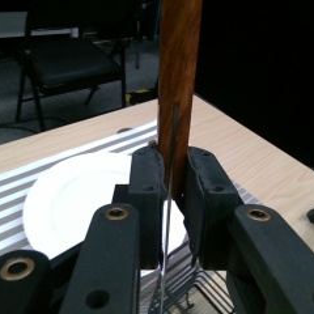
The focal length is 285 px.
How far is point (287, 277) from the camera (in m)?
0.052
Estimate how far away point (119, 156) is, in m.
0.447
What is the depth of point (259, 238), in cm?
6.3
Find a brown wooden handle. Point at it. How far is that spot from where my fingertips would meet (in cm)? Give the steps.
Where the fingertips would meet: pixel (172, 176), depth ≈ 11.4 cm
Brown wooden handle: pixel (178, 79), depth ≈ 8.6 cm
Forward = object depth - fingertip depth = 8.6 - 11.4 = -2.8 cm
Right of the fingertips ≈ 0.0 cm
Down from the fingertips ≈ -3.1 cm
Straight-line distance = sqrt(forward^2 + right^2 + down^2) = sqrt((-2.8)^2 + 0.0^2 + (-3.1)^2) = 4.2 cm
